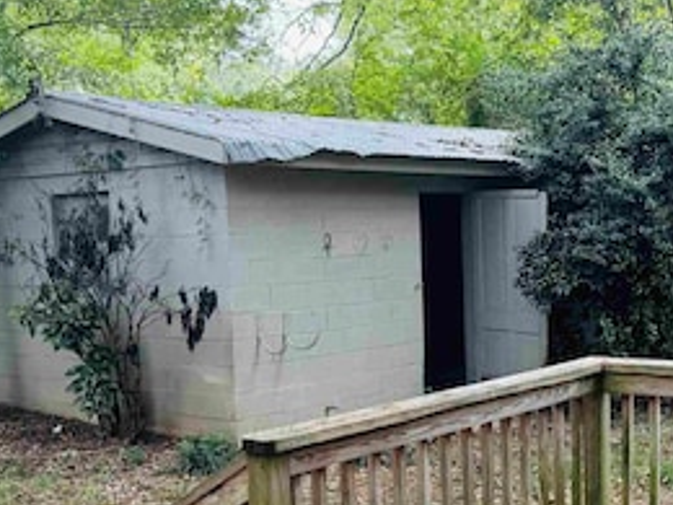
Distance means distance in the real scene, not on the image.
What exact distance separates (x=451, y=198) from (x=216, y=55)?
4.15 m

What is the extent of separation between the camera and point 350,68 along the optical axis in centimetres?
1845

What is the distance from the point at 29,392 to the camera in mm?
9949

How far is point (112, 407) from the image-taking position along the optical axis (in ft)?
28.3

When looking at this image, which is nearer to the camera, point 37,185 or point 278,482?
point 278,482

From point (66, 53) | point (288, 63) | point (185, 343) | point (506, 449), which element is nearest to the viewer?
point (506, 449)

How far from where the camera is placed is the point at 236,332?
7961mm

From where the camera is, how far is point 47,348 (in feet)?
31.6

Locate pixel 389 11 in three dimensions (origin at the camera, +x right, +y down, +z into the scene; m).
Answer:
(0.95, -4.09, 19.52)

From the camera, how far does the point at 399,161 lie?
8623 mm

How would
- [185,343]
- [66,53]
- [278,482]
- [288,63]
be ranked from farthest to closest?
[288,63] > [66,53] > [185,343] > [278,482]

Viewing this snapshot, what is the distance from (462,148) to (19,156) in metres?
3.65

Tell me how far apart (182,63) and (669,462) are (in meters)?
12.0

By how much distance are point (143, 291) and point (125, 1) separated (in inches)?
128

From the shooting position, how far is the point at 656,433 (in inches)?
158

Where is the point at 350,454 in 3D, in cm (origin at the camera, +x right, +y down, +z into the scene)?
(4, 58, 316)

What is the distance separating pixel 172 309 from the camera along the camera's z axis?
8.35 metres

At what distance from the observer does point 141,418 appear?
28.5 ft

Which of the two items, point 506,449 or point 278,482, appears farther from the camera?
point 506,449

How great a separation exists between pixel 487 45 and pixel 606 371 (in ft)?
50.0

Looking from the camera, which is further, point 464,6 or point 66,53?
point 464,6

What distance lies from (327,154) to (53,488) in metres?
2.91

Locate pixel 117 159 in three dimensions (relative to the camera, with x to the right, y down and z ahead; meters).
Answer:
(-1.61, -0.68, 8.72)
